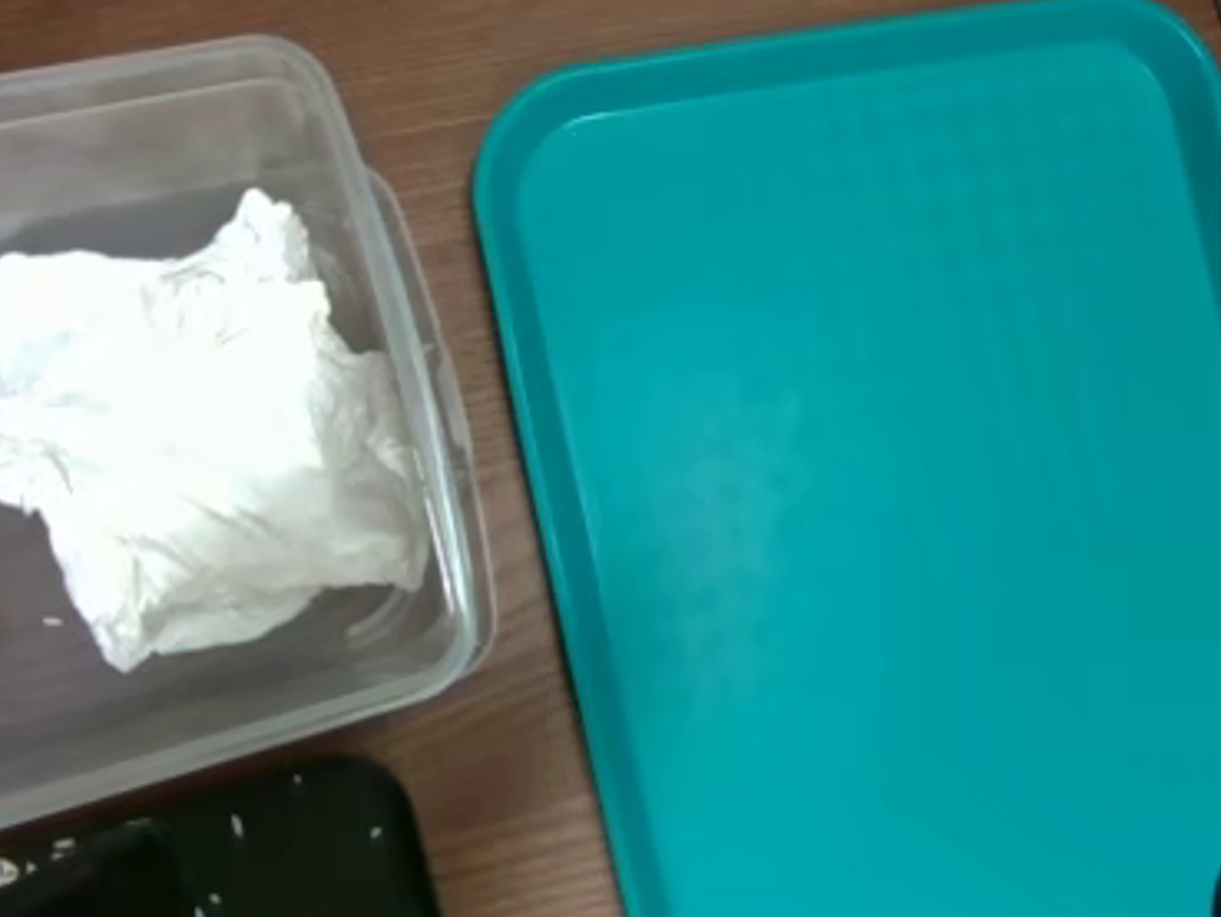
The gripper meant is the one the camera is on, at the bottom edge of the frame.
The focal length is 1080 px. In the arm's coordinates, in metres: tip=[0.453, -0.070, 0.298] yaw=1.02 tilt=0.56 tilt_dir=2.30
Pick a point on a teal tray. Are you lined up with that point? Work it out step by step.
Teal tray: pixel (938, 537)
Spot straight below the gripper: (554, 658)
Offset right in the picture ≈ 0.146 m
Offset up in the picture ≈ 0.046 m
Picture right, in the arm's axes = (cos(yaw), sin(yaw)) = (cos(1.02), sin(1.02)) = (0.523, 0.852)
Picture up, in the arm's axes = (-sin(yaw), cos(yaw)) = (-0.852, 0.523)
Move = offset right × picture right + offset up × picture up = 0.146 × (0.523, 0.852) + 0.046 × (-0.852, 0.523) = (0.037, 0.148) m
Goal = tip + move = (0.453, -0.070) + (0.037, 0.148) = (0.490, 0.078) m
Length of the move = √(0.037² + 0.148²) = 0.153 m
Lined up (within 0.02 m)? 0.153 ≥ 0.02, so no
